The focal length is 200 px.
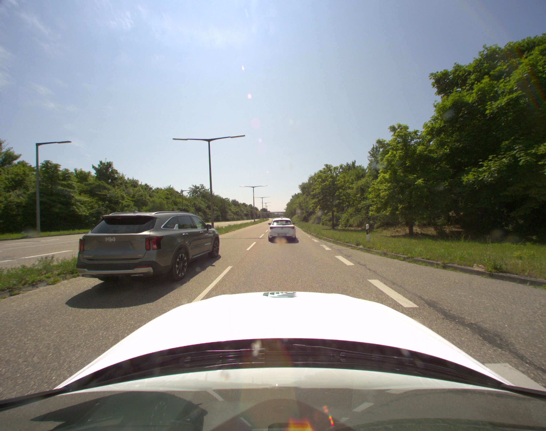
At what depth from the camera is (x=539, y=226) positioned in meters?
11.3

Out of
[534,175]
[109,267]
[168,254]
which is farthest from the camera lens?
[534,175]

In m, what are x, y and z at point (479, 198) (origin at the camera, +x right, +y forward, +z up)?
(11.54, 11.61, 0.89)

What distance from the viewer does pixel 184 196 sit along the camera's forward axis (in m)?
62.6

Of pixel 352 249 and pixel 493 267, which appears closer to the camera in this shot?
pixel 493 267

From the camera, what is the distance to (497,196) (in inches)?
418

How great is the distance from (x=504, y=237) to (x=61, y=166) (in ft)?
135

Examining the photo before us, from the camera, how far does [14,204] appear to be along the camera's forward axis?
20.9 metres

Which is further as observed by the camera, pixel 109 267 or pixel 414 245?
pixel 414 245

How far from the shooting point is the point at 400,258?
6907 mm

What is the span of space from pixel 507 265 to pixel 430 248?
2.83 meters

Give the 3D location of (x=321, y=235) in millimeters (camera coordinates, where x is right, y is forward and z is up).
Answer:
(3141, 14278, -1482)

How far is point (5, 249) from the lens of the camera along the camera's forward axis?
11383 mm

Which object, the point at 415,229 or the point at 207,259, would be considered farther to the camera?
the point at 415,229

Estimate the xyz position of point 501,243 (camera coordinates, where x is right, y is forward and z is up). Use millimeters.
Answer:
(10097, 9187, -1313)

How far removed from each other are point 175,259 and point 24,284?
10.7 feet

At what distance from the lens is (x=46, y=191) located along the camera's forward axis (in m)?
23.3

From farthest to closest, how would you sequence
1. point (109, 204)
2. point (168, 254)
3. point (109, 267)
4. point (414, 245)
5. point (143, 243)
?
point (109, 204), point (414, 245), point (168, 254), point (143, 243), point (109, 267)

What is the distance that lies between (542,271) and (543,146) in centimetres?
756

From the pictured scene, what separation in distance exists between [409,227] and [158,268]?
15522mm

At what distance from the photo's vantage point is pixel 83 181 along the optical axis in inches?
1334

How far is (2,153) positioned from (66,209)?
11.7 metres

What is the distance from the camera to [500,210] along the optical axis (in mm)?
12982
